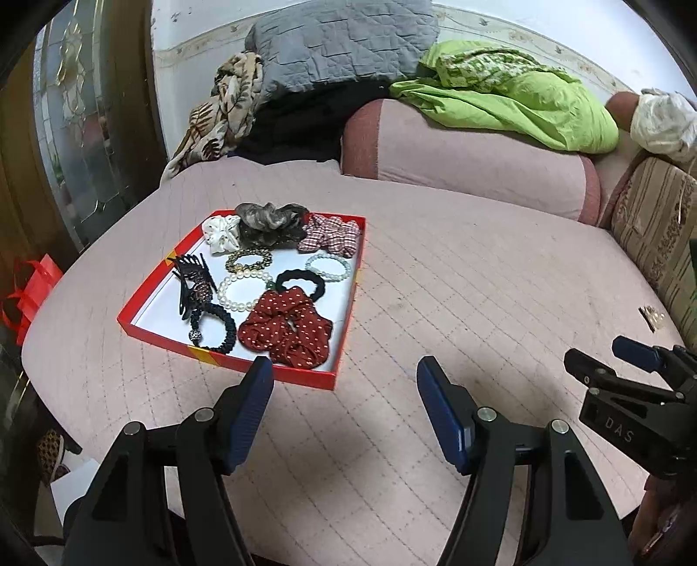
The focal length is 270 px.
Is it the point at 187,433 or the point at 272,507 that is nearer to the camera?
the point at 187,433

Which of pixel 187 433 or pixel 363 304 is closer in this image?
pixel 187 433

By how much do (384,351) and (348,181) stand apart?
1.530 ft

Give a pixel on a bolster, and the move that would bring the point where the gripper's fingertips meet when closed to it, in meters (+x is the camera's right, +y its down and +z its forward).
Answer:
[471,161], offset (0.312, -0.358, 0.431)

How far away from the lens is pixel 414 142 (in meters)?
0.575

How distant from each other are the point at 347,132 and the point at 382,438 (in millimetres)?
692

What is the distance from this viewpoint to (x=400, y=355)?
252 millimetres

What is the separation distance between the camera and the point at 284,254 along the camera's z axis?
14.13 inches

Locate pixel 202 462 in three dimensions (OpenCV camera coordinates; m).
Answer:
(-0.038, 0.045, 0.052)

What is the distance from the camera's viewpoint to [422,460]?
0.174 m

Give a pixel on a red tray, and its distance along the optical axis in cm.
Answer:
(144,305), 27.2 cm

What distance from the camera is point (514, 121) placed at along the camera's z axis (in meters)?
0.475

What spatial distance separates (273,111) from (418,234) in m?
0.598

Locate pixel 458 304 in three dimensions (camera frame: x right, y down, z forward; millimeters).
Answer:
(137, 16, 307)

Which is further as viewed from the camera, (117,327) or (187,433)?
(117,327)

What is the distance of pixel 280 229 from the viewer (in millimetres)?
327

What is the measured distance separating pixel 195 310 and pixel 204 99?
1092mm

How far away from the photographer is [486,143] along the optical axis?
536 millimetres

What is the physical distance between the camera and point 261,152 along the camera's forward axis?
2.216 feet
